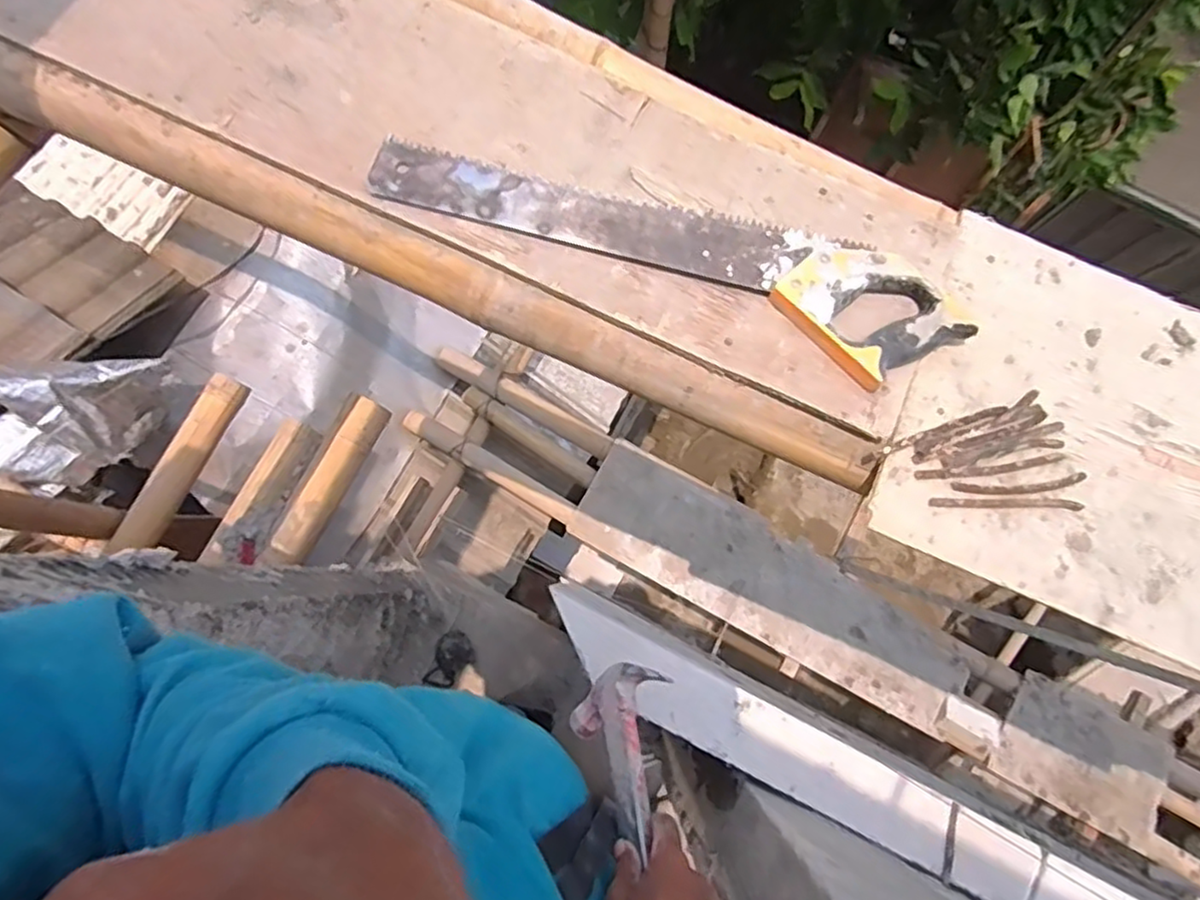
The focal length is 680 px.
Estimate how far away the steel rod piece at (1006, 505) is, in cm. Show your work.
Opposite edges: (928, 502), (1082, 505)
Actual size ≈ 12.8 cm
Apparent size = √((1082 − 928)² + (505 − 502)²) = 154 px
Distance = focal length × actual size ÷ apparent size = 680 × 12.8 ÷ 154 = 56.5 cm
